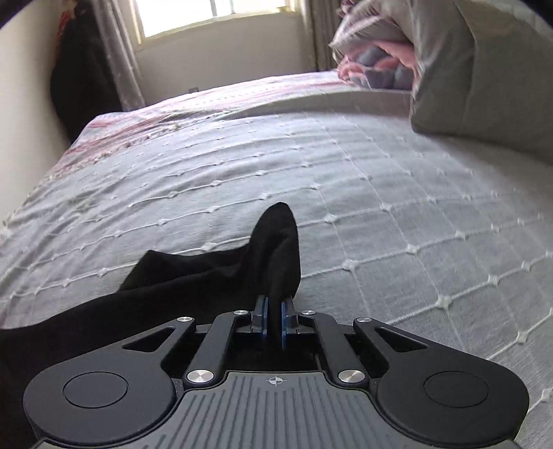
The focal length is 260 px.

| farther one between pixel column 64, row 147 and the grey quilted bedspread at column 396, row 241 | Pixel column 64, row 147 |
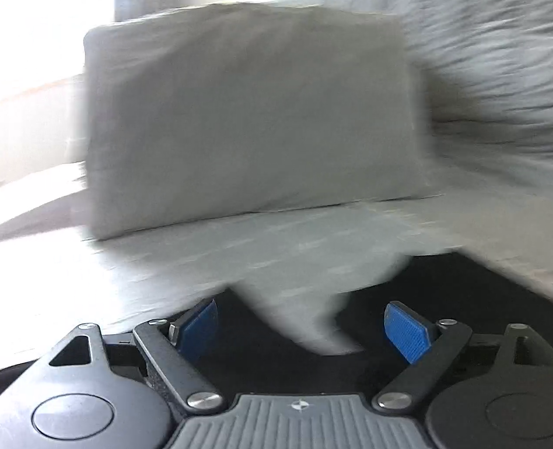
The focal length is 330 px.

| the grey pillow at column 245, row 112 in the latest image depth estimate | 45.8 centimeters |
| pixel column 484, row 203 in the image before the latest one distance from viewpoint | 28.2 centimeters |
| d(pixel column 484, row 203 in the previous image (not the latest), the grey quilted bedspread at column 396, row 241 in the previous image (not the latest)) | 18.2 centimeters |
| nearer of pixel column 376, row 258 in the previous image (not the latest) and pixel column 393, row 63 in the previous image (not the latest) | Pixel column 376, row 258 in the previous image (not the latest) |
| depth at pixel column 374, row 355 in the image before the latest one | 7.2 centimeters |
